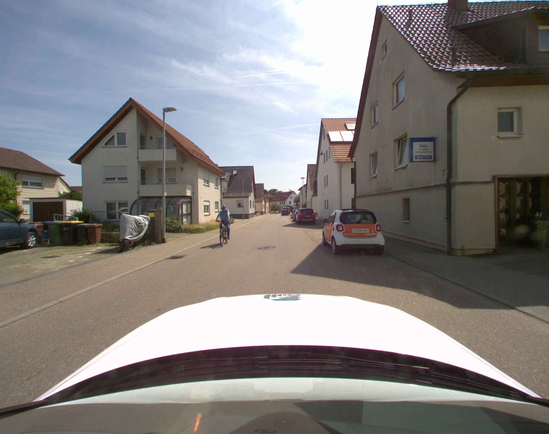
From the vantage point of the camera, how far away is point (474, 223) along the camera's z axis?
645 centimetres

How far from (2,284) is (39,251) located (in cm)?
499

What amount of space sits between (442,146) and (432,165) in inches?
28.4

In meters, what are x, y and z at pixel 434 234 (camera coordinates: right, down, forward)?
(5.34, 0.58, 7.41)

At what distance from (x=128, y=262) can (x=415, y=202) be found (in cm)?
996

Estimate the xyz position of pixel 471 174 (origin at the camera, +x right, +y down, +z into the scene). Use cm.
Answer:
(575, -121, 639)

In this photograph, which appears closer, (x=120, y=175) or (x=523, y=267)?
(x=523, y=267)

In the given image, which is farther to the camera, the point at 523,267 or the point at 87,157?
the point at 87,157

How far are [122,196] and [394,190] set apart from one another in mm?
18842

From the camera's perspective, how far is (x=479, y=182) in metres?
6.32

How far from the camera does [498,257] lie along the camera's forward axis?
6.02 meters

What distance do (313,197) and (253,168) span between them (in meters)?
12.7

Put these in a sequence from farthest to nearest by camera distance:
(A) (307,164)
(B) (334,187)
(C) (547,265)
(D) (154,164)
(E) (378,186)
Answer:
(A) (307,164)
(B) (334,187)
(D) (154,164)
(E) (378,186)
(C) (547,265)

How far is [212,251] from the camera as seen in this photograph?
8753 millimetres

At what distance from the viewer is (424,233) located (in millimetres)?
7950

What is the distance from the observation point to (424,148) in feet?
23.6

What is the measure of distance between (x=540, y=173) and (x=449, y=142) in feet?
9.02

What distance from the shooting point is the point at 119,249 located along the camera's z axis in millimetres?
8562

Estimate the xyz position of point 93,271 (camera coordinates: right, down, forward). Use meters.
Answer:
(-4.64, 1.37, 5.94)

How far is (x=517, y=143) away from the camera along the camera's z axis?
249 inches

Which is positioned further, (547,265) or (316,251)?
(316,251)

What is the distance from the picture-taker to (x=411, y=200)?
863 cm

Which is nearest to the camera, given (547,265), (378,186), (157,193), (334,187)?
(547,265)
